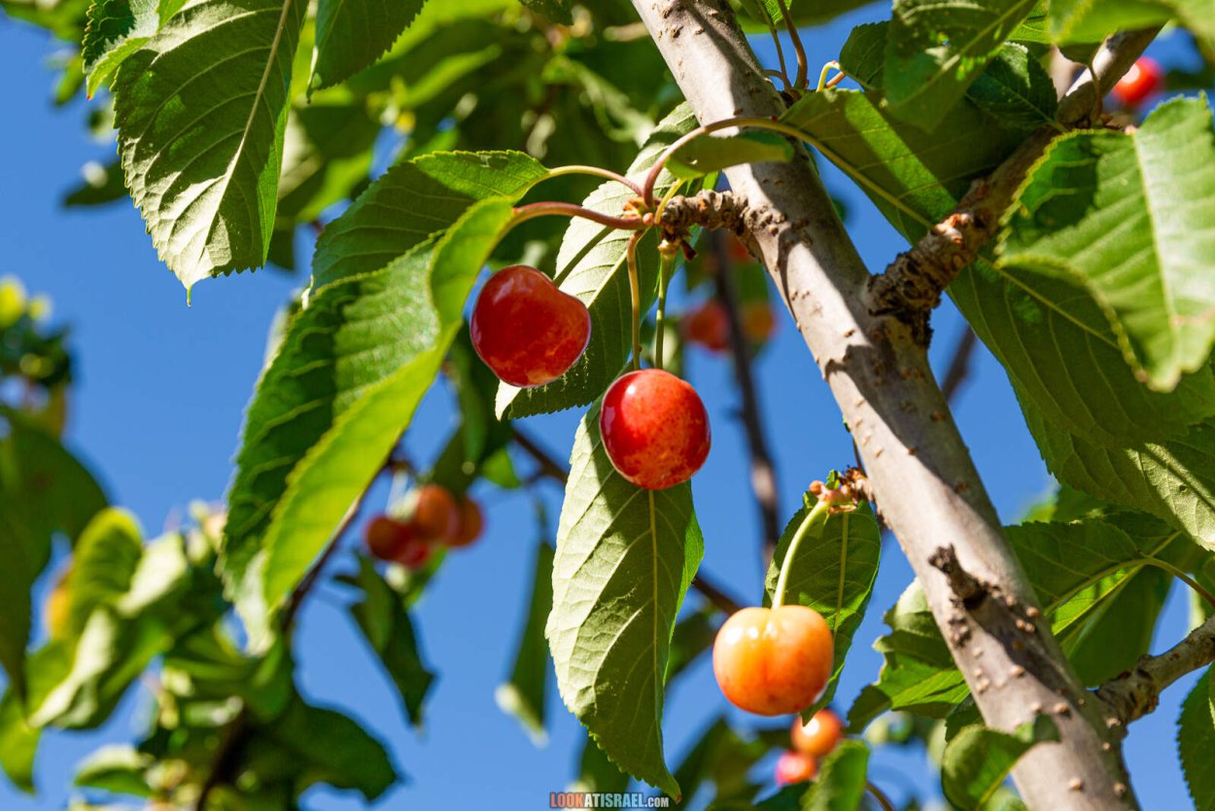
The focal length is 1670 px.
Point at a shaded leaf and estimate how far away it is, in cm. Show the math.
Position in the image: (618, 601)
Opposite edges: (597, 407), (630, 772)
Size in the image = √((630 − 597)² + (772 − 407)²) = 366 px
Real size ≈ 7.4 cm
Distance from the camera = focal length × real size ÷ size in the image = 1670 × 7.4 ÷ 366 = 33.8 cm
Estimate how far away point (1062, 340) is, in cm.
28.3
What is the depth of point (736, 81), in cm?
29.7
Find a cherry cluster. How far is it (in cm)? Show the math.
Position in the image: (557, 343)
Opposite edges: (481, 290), (700, 467)
Size in the image = √((700 − 481)² + (467 − 290)²) = 282 px
Real size ≈ 5.2 cm
Distance from the camera = focal length × real size ÷ size in the image = 1670 × 5.2 ÷ 282 = 30.8 cm
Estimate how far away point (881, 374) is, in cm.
26.4
